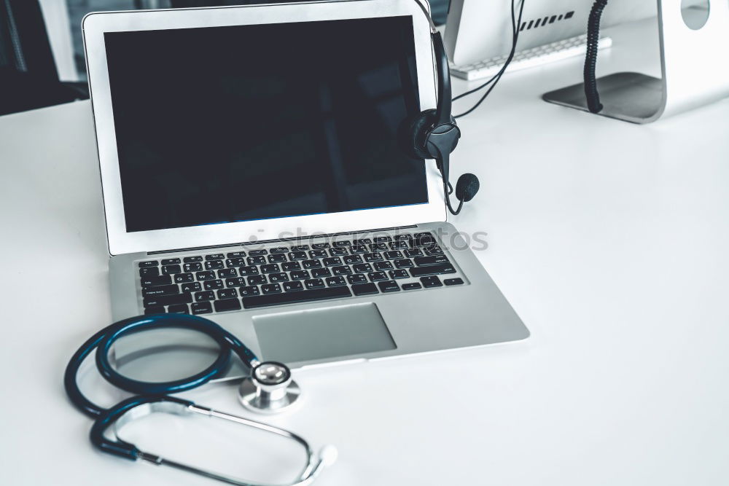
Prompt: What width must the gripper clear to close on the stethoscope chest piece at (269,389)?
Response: It's about 4.4cm across.

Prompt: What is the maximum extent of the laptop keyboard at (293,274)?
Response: Around 27.4cm long.

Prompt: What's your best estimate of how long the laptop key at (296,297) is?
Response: Approximately 9.2cm.

